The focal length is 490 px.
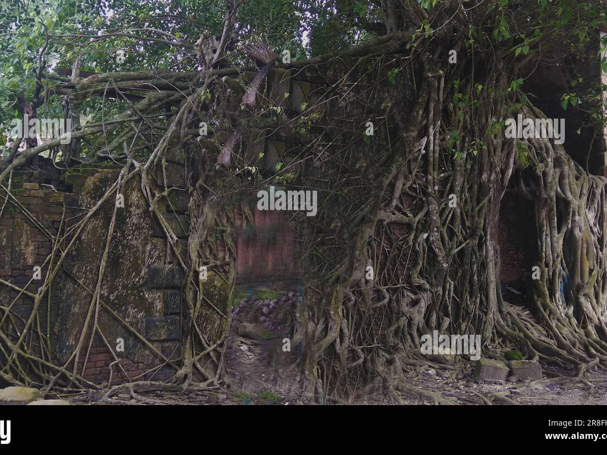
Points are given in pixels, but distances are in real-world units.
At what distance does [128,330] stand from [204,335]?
782 mm

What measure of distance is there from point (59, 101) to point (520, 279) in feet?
23.2

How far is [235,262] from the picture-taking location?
221 inches

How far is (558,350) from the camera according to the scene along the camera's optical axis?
21.1ft

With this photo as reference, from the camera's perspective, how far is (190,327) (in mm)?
5147

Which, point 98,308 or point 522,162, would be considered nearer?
point 98,308

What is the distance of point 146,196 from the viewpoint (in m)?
5.12

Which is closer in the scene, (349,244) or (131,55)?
(349,244)

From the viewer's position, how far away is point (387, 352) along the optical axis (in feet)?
18.7

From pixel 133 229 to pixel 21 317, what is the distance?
1.31 meters

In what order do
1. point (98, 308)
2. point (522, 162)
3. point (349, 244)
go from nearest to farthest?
1. point (98, 308)
2. point (349, 244)
3. point (522, 162)

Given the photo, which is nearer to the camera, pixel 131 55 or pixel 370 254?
pixel 370 254

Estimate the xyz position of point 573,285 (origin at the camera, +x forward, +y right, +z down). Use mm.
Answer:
(7303, 3914, 845)

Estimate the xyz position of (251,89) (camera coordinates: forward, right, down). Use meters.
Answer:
(5.61, -0.59, -1.57)

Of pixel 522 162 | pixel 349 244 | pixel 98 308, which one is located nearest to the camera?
pixel 98 308

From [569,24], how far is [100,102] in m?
6.34

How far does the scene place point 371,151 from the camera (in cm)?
617

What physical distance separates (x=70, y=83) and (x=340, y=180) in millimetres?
3298

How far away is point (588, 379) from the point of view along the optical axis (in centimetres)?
601

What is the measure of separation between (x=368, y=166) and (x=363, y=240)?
0.96 meters

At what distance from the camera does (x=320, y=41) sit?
25.8 ft

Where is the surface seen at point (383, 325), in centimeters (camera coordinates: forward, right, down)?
(582, 94, 114)
